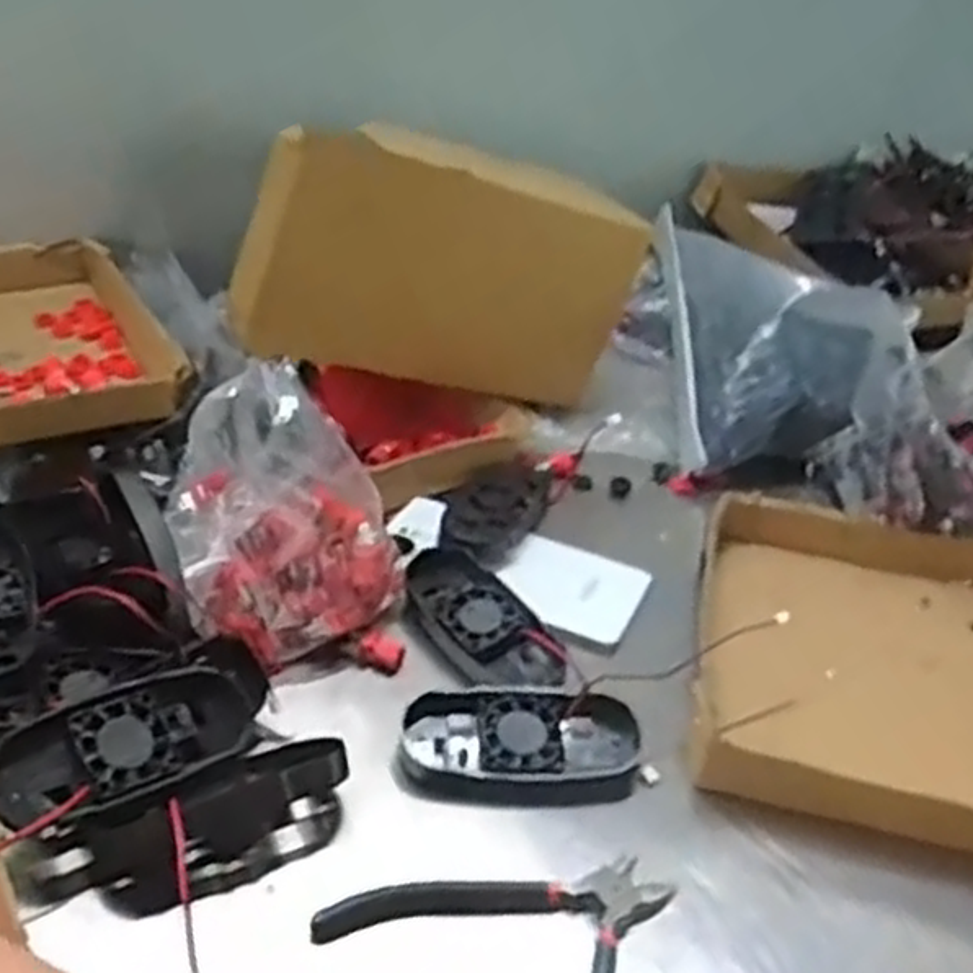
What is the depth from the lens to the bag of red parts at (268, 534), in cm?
57.5
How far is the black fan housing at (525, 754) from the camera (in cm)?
52.4
